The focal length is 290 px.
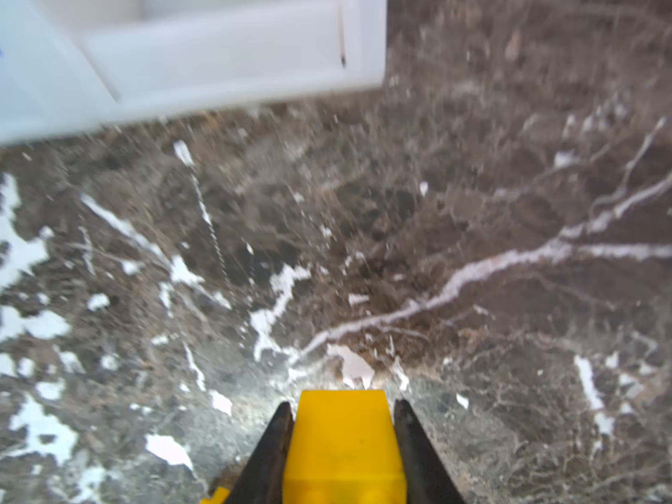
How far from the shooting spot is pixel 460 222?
0.141 metres

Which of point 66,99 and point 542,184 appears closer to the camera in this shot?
point 66,99

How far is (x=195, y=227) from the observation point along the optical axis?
0.493 ft

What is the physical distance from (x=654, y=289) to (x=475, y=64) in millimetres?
132

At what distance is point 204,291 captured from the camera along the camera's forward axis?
0.496 ft

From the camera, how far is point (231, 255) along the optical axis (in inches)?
5.89

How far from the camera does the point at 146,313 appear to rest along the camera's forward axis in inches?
6.06

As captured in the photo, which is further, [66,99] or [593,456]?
[593,456]

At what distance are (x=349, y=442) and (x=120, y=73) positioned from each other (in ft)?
0.456

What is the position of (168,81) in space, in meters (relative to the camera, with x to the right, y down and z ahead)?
(-0.063, -0.060, 0.110)

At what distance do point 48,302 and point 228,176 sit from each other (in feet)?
0.381

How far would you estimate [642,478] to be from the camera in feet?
0.457

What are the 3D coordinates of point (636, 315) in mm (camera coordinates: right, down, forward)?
(145, 29, 137)

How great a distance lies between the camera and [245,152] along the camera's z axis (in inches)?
5.79

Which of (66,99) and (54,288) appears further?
(54,288)

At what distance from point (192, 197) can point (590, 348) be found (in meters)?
0.209

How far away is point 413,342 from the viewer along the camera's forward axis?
0.145 m

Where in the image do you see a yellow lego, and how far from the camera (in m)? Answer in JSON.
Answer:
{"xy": [344, 440], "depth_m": 0.077}
